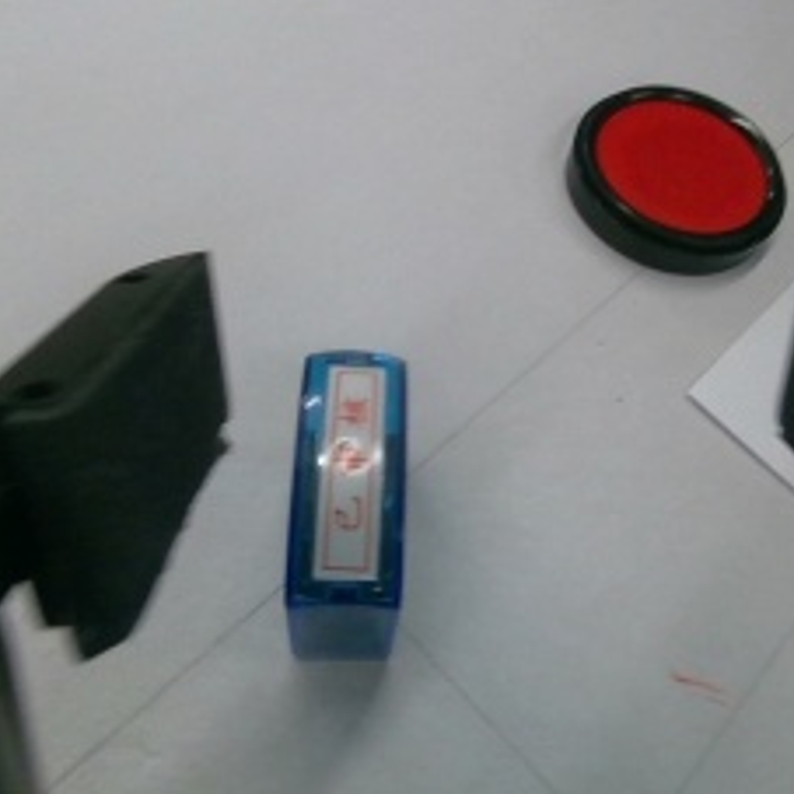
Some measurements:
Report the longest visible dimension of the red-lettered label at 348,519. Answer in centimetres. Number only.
3.8

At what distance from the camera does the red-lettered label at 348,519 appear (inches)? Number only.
5.1

